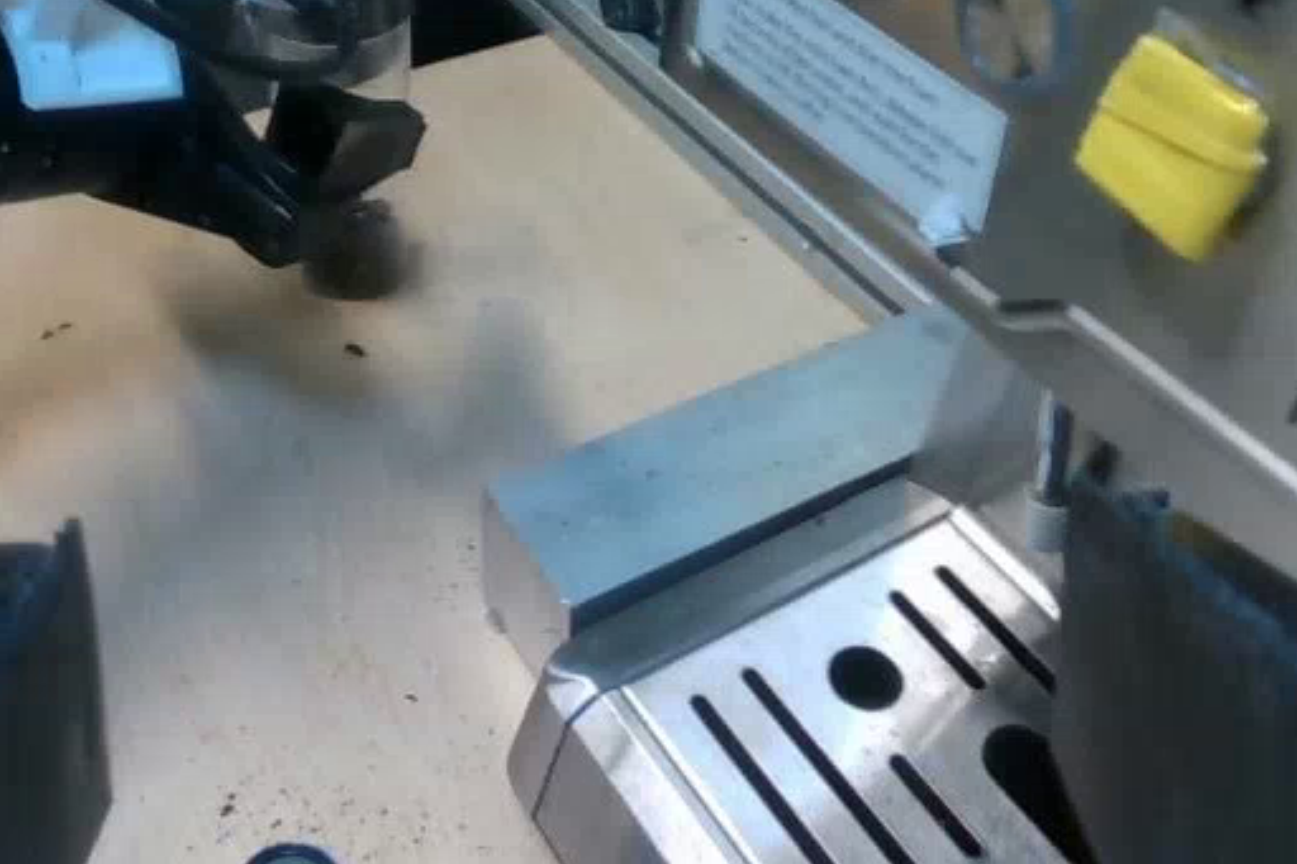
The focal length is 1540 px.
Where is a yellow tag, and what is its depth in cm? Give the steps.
Pixel: (1174, 145)
Endpoints: (1107, 80), (1253, 193)
Size in pixels = √((1253 − 1107)² + (193 − 80)²) = 185 px
Physical size ≈ 2.1 cm
Distance from the camera = focal length × physical size / size in pixels = 1540 × 2.1 / 185 = 17.5 cm
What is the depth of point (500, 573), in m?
0.44
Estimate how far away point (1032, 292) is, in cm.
20.9
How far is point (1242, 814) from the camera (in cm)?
8.5
